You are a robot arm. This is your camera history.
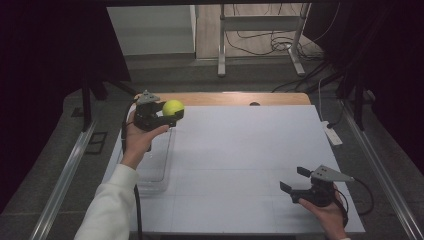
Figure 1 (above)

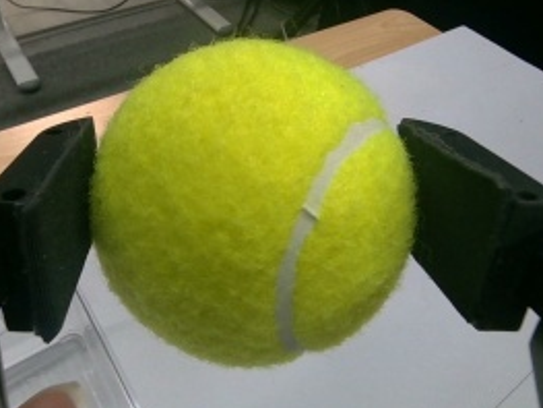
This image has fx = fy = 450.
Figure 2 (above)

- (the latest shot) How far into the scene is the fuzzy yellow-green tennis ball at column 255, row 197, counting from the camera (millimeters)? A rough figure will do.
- Somewhere near 77mm.
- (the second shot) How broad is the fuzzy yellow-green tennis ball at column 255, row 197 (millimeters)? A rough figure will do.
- 67mm wide.
